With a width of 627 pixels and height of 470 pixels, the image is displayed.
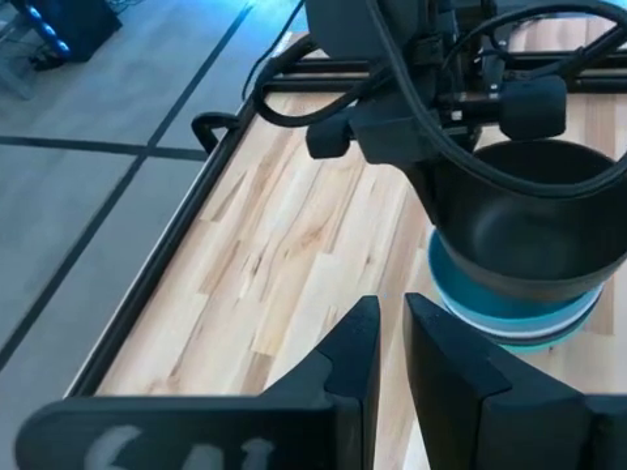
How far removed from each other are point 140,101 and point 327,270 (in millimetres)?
2590

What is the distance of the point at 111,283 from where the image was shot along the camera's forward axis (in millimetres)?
1921

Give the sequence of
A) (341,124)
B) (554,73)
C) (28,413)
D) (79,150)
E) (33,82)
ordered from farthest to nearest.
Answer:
(33,82) > (79,150) > (28,413) > (554,73) > (341,124)

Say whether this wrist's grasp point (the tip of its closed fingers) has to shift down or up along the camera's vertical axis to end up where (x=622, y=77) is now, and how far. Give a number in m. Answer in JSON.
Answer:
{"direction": "up", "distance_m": 0.245}

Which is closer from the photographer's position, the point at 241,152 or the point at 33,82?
the point at 241,152

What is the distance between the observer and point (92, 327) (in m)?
1.817

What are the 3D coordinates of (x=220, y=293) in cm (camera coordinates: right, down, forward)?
(-12.7, 8.0, 59.4)

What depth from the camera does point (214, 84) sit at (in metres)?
2.597

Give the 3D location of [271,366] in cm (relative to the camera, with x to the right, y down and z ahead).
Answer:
(-5.0, 15.7, 50.9)

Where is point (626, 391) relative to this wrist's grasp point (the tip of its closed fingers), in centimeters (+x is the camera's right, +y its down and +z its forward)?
(27.9, 12.9, 26.7)

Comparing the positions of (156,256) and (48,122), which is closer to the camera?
(156,256)

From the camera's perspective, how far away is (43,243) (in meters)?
2.234

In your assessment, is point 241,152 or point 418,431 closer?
point 418,431

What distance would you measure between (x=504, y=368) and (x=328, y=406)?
41 mm

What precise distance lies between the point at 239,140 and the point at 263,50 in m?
2.135

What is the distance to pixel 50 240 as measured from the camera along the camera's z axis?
2229mm

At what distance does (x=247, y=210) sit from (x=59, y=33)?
3.264 metres

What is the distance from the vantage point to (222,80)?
2.602 m

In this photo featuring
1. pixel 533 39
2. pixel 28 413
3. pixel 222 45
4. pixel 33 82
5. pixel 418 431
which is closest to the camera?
pixel 418 431

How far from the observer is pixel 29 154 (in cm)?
276.6

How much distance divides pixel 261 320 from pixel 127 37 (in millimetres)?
3467

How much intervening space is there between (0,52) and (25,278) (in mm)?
2320

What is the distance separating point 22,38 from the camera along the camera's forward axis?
135.28 inches

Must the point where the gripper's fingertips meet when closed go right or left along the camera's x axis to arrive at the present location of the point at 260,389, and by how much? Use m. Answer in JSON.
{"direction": "left", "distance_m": 0.080}

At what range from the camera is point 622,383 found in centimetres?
37.9

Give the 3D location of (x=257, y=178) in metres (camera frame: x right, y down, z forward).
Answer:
(-0.089, -0.093, 0.701)

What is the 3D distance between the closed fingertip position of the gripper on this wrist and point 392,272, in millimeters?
428
